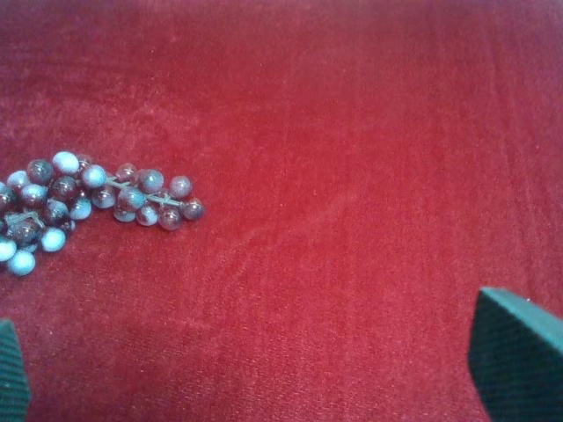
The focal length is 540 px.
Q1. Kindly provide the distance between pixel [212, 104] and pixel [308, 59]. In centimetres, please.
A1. 10.7cm

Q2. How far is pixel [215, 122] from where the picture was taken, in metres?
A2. 0.480m

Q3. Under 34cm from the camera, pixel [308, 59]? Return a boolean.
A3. False

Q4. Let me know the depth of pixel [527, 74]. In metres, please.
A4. 0.516m

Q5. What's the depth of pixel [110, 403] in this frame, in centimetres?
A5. 34.8cm

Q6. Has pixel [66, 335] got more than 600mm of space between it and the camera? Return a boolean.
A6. False

